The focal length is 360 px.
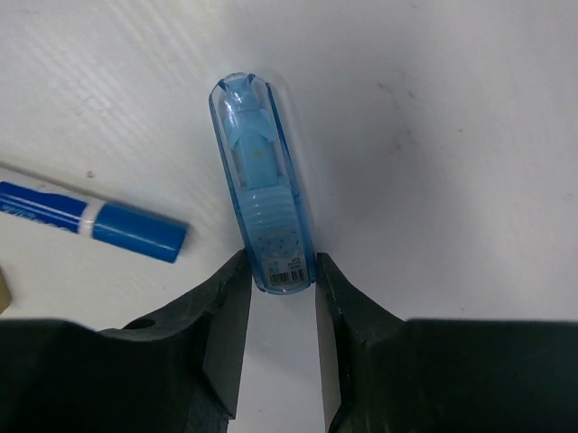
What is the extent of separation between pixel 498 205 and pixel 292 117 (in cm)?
8.9

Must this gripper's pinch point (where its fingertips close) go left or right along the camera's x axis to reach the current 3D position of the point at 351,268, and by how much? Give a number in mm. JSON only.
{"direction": "right", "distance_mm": 29}

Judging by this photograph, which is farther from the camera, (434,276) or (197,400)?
(434,276)

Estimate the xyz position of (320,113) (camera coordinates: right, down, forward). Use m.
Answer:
(0.008, -0.034, 0.120)

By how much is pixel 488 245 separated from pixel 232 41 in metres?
0.13

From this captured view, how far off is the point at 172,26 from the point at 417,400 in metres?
0.12

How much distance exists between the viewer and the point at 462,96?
11.9cm

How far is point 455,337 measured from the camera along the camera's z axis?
33mm

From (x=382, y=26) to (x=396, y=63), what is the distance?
1.2 cm

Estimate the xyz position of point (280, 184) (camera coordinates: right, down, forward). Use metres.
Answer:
(-0.006, -0.010, 0.122)

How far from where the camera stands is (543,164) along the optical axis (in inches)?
5.23

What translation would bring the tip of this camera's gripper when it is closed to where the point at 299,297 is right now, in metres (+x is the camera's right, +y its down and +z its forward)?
(0.007, 0.019, 0.011)

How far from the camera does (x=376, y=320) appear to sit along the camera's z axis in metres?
0.08

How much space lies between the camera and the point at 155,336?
0.198 feet

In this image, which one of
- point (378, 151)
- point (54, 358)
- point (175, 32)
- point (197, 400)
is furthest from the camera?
point (378, 151)

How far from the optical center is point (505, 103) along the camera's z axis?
12.1cm

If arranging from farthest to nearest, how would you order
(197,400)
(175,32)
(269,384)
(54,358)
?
(269,384), (175,32), (197,400), (54,358)

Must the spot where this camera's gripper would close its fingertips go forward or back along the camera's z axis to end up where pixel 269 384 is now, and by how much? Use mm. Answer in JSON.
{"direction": "forward", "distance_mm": 41}

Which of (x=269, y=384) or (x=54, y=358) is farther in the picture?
(x=269, y=384)

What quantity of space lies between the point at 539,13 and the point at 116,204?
0.16 m

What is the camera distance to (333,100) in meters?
0.12

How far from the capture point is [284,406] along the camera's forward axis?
7.90 inches

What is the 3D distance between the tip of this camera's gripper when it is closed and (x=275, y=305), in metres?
0.03

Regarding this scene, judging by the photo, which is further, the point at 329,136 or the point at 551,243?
the point at 551,243

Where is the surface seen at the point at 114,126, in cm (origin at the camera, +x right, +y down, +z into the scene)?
(-6.2, -3.0, 12.0)

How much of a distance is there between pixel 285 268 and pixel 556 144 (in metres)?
0.11

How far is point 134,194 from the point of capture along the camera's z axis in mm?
132
